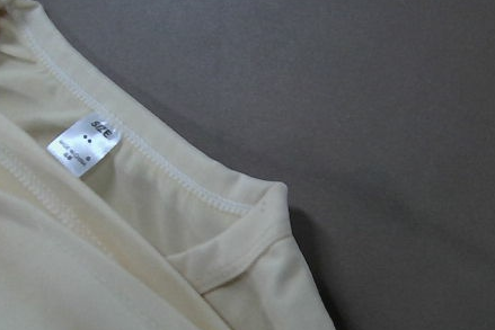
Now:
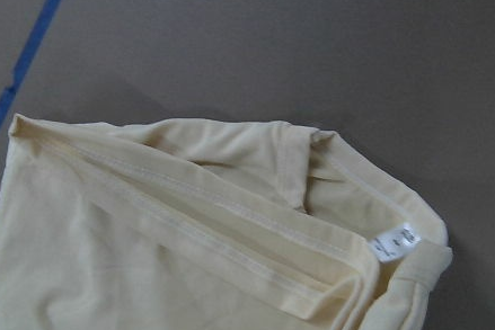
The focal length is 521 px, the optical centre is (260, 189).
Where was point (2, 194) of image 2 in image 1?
out of view
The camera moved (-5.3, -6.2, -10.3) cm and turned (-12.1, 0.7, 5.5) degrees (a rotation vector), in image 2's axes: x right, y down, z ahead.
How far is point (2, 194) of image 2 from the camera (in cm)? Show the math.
Match in image 1: out of view, so can't triangulate
Depth by eye ≈ 34.9 cm
